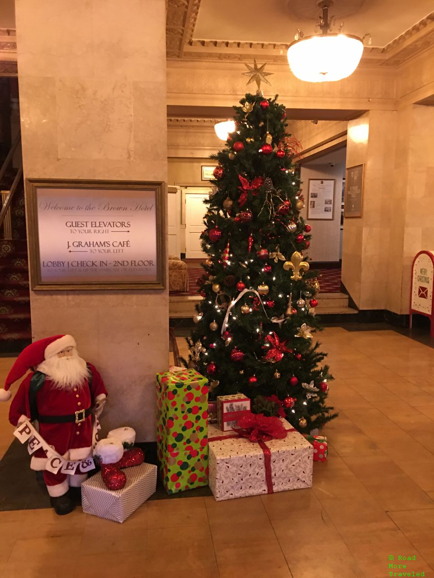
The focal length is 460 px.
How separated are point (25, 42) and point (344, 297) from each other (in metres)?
5.74

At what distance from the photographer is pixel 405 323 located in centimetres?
650

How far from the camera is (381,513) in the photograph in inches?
92.9

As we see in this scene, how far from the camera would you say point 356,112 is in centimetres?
646

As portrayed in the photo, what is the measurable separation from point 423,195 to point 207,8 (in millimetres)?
3678

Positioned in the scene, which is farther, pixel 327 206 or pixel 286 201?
pixel 327 206

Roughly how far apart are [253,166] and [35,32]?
145 cm

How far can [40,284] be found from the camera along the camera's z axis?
259 centimetres

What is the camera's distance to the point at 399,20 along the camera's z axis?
16.3ft

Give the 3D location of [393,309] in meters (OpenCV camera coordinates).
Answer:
(2.55, 0.30, 6.66)

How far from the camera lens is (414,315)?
6.53 metres

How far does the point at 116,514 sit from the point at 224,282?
1.50m

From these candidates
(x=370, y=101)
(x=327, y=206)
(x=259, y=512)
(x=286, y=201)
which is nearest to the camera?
(x=259, y=512)

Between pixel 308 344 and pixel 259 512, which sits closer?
pixel 259 512

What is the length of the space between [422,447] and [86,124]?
2.91 meters

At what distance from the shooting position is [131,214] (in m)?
2.61

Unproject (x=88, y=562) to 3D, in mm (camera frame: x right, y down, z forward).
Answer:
(-557, 1191, 2000)

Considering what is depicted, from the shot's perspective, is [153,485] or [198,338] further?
[198,338]

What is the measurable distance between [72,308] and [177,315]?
3.89 m

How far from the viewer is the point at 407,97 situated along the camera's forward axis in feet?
20.3

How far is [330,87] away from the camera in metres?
6.21

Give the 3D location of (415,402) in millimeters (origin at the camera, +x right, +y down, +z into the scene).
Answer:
(1646, 940, 3822)

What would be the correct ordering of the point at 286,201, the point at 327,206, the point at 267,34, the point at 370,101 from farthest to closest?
the point at 327,206 > the point at 370,101 > the point at 267,34 > the point at 286,201
